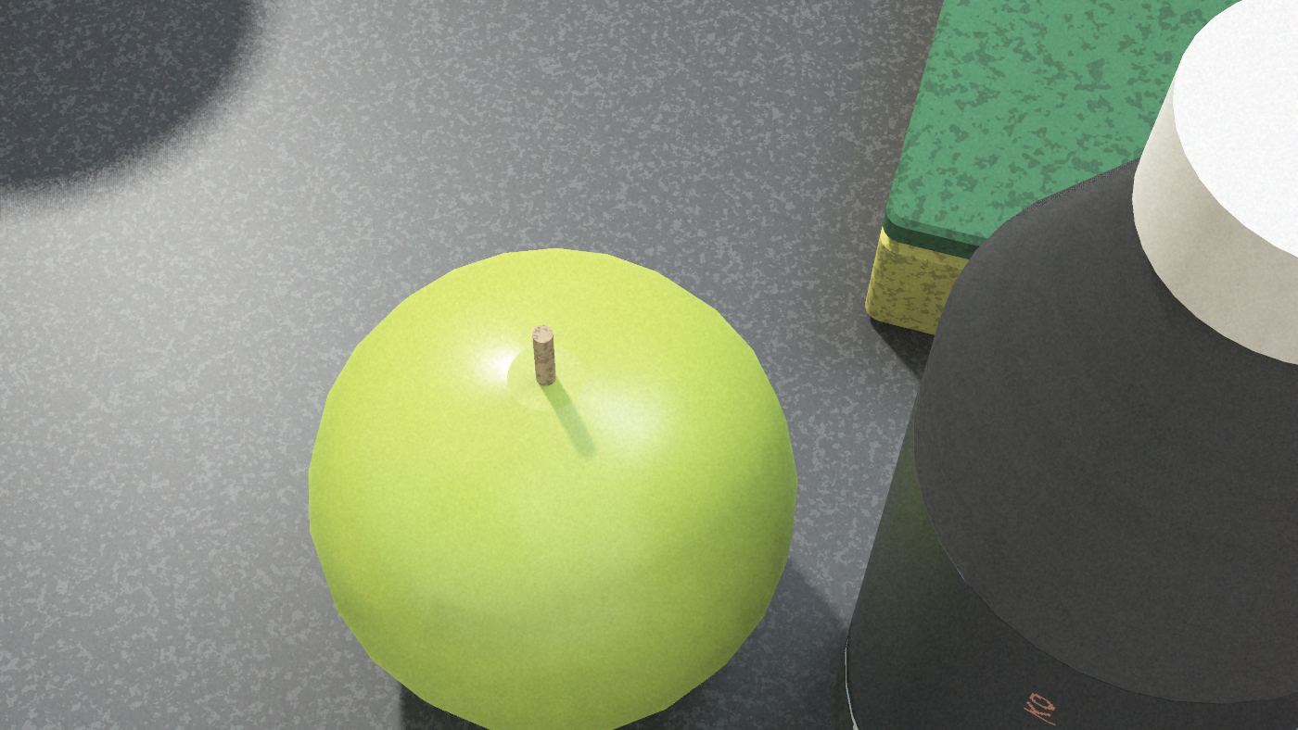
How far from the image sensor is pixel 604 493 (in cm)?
21.1

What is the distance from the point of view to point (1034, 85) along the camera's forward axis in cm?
28.2

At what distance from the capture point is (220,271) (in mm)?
297

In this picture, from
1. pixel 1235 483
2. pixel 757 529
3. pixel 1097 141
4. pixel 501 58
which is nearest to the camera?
pixel 1235 483

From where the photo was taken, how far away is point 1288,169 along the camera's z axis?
0.447ft

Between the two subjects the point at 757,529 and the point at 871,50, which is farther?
the point at 871,50

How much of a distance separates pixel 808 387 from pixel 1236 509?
0.136 metres

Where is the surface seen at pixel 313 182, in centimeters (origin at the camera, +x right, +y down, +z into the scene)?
(-5.9, -3.2, 30.7)

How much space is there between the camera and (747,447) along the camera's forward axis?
0.223 meters

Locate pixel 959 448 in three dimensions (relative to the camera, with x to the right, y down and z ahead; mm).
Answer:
(30, 8, 170)

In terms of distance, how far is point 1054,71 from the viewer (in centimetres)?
28.3

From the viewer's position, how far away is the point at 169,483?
27.7cm

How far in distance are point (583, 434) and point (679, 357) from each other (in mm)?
18

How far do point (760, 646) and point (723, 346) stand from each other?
0.187ft

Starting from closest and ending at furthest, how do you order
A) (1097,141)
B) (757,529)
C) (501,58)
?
(757,529) → (1097,141) → (501,58)

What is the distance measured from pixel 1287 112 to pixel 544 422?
10.1 cm

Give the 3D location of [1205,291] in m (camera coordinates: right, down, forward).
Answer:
(0.045, -0.006, 0.142)

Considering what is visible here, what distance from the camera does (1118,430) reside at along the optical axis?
155mm

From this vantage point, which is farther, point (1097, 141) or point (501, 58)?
point (501, 58)

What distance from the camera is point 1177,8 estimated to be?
0.954 feet

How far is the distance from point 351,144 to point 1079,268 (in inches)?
7.12

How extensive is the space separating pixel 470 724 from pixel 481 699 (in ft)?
0.122
